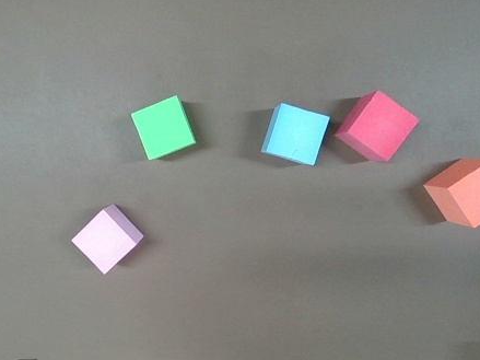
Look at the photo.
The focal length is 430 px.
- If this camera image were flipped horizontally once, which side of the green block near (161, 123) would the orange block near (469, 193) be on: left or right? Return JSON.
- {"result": "left"}
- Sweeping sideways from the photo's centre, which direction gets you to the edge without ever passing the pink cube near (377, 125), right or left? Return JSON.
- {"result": "left"}
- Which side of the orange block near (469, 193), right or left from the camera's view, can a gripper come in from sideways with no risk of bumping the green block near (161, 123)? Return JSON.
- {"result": "right"}
